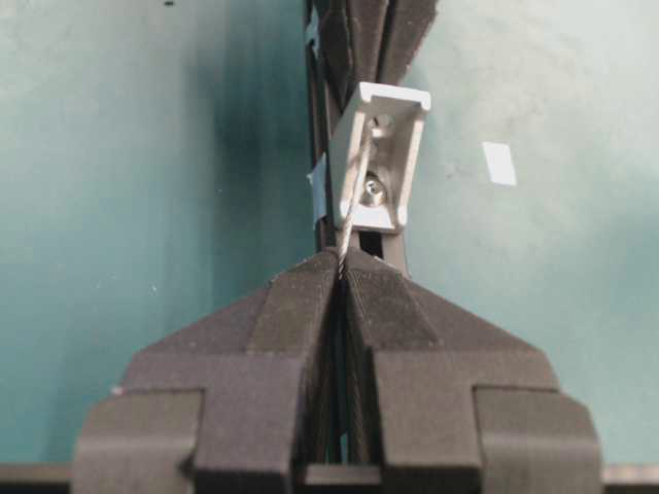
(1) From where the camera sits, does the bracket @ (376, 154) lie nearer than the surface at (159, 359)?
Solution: no
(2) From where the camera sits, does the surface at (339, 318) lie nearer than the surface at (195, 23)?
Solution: yes
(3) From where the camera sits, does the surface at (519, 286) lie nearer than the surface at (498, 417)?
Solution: no
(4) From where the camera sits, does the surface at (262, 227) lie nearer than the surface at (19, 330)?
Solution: no
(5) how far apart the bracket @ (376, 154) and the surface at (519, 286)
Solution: ~7.9 cm
